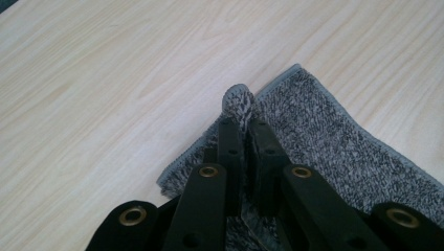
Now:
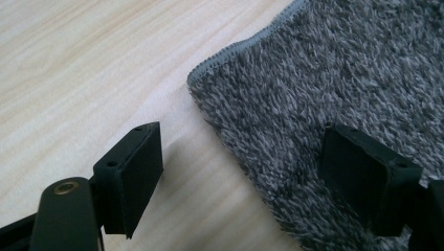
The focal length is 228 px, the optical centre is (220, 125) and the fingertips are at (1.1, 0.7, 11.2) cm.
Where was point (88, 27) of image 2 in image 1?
[102, 137]
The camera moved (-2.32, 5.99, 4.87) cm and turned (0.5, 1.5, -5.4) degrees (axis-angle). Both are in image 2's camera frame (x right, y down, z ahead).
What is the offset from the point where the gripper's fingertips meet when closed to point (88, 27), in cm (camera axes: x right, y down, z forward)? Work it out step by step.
In image 1: (102, 137)
Lens distortion: small
Without the rotation = (102, 137) rotated by (-0.5, -1.5, 5.4) degrees = (94, 128)
Parallax in y = 128 - 27 = 101 px
Pixels from centre = 128 - 125 = 3 px
Depth = (focal length * move down - pixels from centre * move ahead) / parallax = (228 * 5.99 - 3 * 4.87) / 101 = (1365.72 - 14.61) / 101 = 1351.11 / 101 = 13.4 cm
Right of the camera: about -7.9 cm
Down from the camera: about -5.9 cm
Offset = (right, down, depth) - fingertips = (-7.9, -5.9, 13.4) - (1.1, 0.7, 11.2) = (-9.0, -6.6, 2.2) cm
Between the fingers? no
